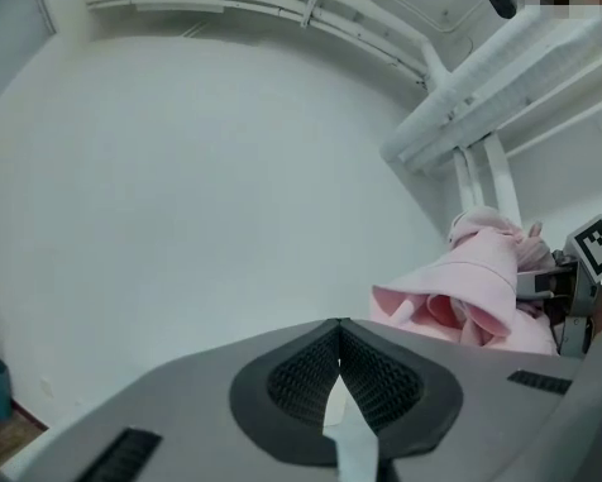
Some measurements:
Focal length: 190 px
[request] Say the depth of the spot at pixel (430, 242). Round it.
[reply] 94 centimeters
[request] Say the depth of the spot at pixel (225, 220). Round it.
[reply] 74 centimeters
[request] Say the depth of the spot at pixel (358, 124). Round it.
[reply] 98 centimeters
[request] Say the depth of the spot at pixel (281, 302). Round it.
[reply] 73 centimeters
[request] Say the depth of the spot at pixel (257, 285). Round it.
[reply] 72 centimeters
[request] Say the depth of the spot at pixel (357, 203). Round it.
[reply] 88 centimeters
